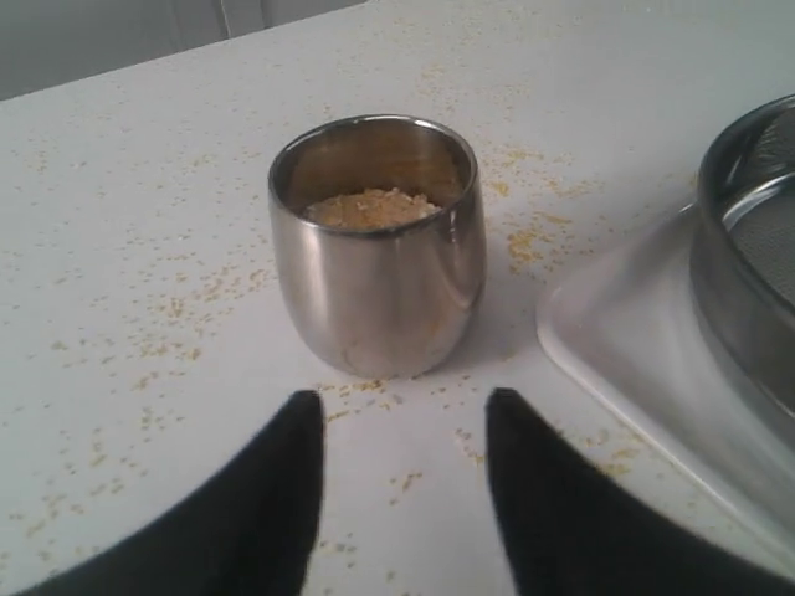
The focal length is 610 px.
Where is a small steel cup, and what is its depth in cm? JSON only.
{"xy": [381, 303], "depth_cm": 18.9}
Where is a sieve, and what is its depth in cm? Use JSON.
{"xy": [743, 148], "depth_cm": 25.2}
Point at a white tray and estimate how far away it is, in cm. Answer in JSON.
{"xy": [619, 322], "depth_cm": 23.6}
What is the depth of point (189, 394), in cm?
22.7
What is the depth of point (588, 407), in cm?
21.4
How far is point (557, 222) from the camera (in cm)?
28.8
